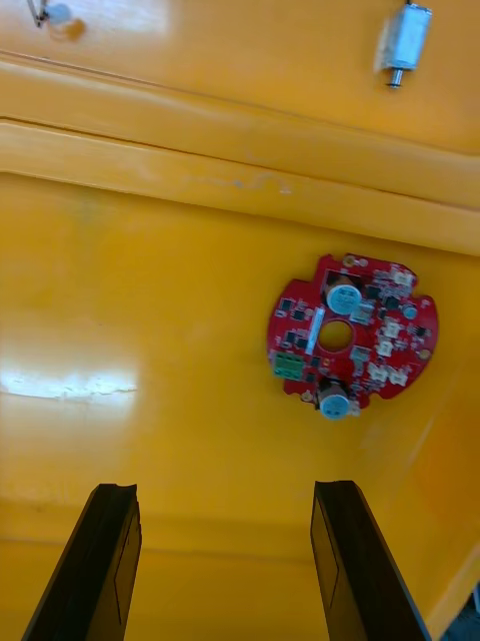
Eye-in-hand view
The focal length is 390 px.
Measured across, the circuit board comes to 8.1 cm.
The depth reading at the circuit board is 20.7 cm.
